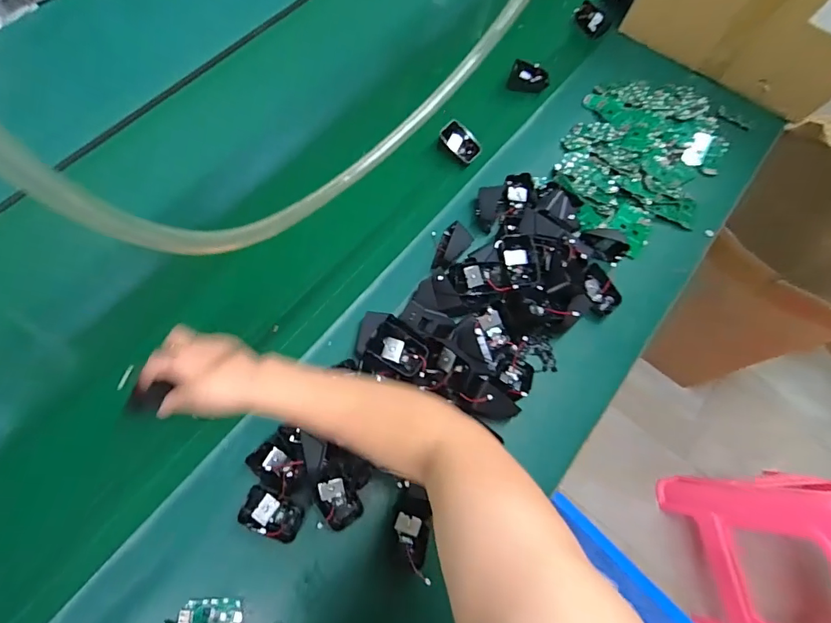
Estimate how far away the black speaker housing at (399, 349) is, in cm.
55.4
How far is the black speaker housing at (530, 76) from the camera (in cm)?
82.3
